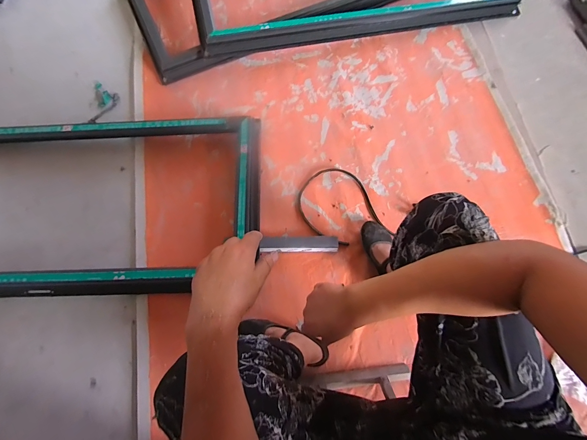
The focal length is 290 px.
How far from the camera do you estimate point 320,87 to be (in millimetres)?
1113

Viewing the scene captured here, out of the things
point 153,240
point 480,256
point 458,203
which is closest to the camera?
point 480,256

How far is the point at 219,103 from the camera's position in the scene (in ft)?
3.555

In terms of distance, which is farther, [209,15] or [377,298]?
[209,15]

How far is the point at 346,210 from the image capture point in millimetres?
938

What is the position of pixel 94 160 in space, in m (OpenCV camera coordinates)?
(-0.678, -0.204, 0.981)

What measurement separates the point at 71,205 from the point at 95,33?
757 mm

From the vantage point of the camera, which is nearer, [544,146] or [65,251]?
[65,251]

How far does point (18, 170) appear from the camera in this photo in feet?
3.279

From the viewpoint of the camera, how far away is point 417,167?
100.0 cm

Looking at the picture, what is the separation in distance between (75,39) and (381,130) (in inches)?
50.00

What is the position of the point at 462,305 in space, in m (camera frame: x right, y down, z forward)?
(0.198, 0.101, 0.338)

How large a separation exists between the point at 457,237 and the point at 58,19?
1.668m

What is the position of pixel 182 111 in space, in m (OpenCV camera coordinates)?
(-0.414, -0.404, 1.073)

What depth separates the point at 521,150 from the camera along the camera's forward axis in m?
1.015

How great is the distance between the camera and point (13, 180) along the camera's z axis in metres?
1.001

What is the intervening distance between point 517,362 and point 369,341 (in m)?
0.467

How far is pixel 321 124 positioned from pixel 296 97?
0.510 ft

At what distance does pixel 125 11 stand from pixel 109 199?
2.982 ft

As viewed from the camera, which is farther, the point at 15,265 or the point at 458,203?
the point at 15,265

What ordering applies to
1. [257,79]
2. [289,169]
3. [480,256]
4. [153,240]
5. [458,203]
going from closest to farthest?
[480,256], [458,203], [153,240], [289,169], [257,79]

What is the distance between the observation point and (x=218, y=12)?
1228 millimetres

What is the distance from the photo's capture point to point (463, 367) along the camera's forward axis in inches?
16.40
